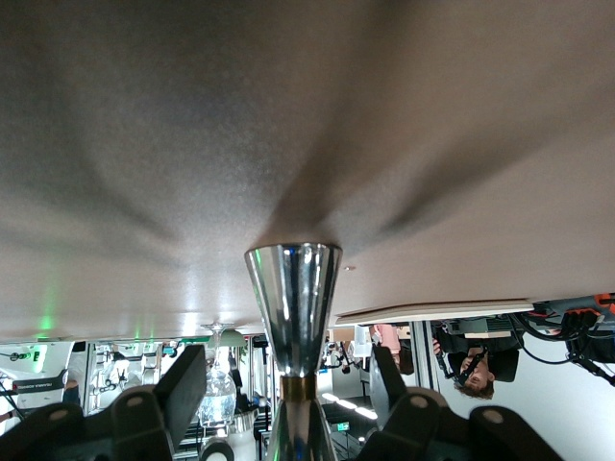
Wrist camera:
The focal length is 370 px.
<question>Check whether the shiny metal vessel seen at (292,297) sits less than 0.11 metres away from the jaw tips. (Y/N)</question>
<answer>Y</answer>
